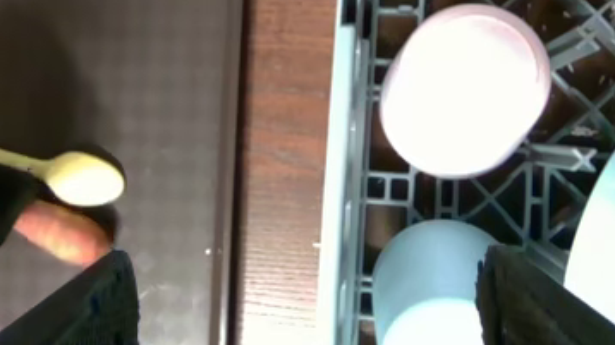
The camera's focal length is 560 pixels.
Q: Would the tool's pointing direction hit within 4 centimetres of the pink cup? Write 1 for yes and 0 for no.
A: 0
Q: Quick check: fingertips to the pink cup, along the approach axis, how far, in centimetres? Just the number.
A: 12.0
